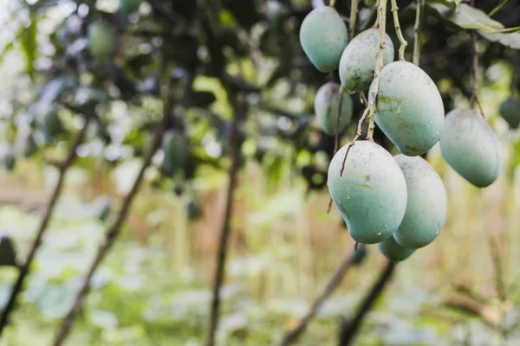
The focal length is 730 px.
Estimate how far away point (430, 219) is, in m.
0.828
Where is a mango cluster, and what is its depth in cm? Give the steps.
Position in the image: (409, 125)
Endpoints: (328, 6), (435, 238)
Apparent span = √((435 − 328)² + (238 − 6)²) = 255 px
Physical span ≈ 27.7 cm
Depth = focal length × physical span / apparent span = 730 × 27.7 / 255 = 79.3 cm
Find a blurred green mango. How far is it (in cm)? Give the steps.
Position in the image: (471, 147)
Endpoints: (452, 110), (490, 183)
Apparent span = √((490 − 452)² + (183 − 110)²) = 82 px
Physical span ≈ 10.3 cm
Depth = focal length × physical span / apparent span = 730 × 10.3 / 82 = 91.7 cm
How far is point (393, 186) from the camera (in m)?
0.757
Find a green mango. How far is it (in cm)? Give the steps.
Position in the image: (368, 191)
Endpoints: (356, 142), (380, 240)
Apparent span = √((380 − 356)² + (240 − 142)²) = 101 px
Physical span ≈ 10.6 cm
Depth = focal length × physical span / apparent span = 730 × 10.6 / 101 = 76.6 cm
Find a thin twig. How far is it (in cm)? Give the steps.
Position in the image: (475, 73)
Endpoints: (473, 30), (480, 114)
Apparent span = √((480 − 473)² + (114 − 30)²) = 84 px
Physical span ≈ 10.7 cm
Depth = focal length × physical span / apparent span = 730 × 10.7 / 84 = 93.0 cm
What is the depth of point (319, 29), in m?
0.855
